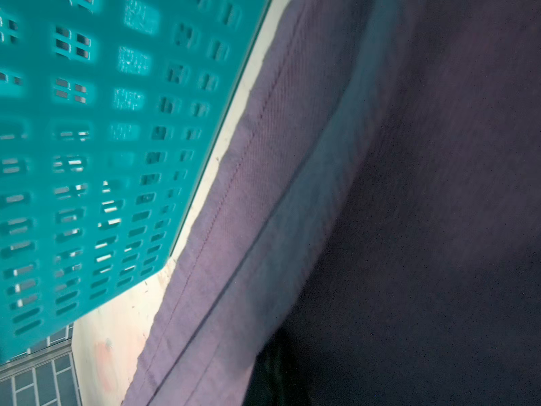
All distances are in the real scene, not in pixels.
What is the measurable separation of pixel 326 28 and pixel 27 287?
14.3cm

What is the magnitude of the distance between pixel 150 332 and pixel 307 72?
0.720ft

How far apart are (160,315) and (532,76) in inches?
8.75

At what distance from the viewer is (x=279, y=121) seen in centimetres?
8.9

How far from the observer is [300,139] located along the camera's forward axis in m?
0.09

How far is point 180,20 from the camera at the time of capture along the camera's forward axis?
7.1cm

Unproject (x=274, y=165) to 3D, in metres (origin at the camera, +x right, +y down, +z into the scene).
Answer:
(0.002, -0.014, 0.094)

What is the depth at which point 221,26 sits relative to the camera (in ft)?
0.27

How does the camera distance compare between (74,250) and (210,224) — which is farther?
(210,224)

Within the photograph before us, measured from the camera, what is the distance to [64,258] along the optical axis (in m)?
0.10

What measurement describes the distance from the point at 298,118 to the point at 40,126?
7.7 centimetres

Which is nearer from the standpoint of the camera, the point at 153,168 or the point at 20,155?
the point at 20,155

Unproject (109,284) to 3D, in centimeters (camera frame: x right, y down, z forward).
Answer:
(-9.1, 4.3, 12.7)

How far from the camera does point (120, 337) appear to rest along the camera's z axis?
11.29 inches

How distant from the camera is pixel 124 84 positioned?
0.07 meters

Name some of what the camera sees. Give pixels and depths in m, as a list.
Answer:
- trousers (258,176): 0.100 m
- teal basket (47,140): 0.066 m

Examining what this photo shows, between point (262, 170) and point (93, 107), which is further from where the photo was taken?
point (262, 170)

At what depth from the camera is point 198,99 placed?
0.304 ft
